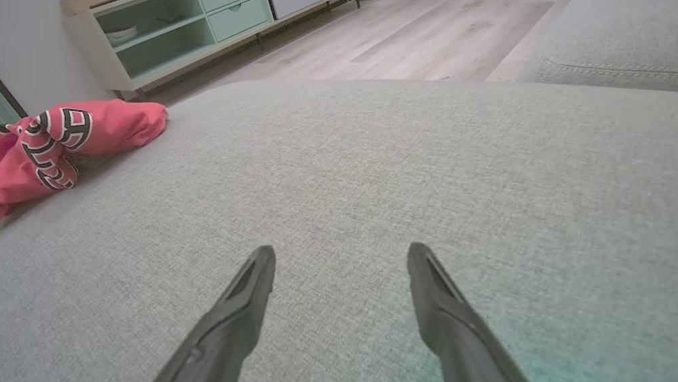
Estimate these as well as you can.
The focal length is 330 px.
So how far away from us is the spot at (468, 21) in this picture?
It's roughly 1.847m from the lens.
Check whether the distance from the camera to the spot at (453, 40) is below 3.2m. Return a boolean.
true
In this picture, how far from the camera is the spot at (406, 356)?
Roughly 0.105m from the viewpoint.
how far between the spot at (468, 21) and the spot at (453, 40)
Roughly 0.308m in a straight line.
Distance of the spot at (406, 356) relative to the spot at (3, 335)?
approx 0.230m
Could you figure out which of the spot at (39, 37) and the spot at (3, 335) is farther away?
The spot at (39, 37) sits farther back.
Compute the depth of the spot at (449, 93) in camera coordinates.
0.280m, roughly.
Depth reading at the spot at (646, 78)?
About 0.340m from the camera.
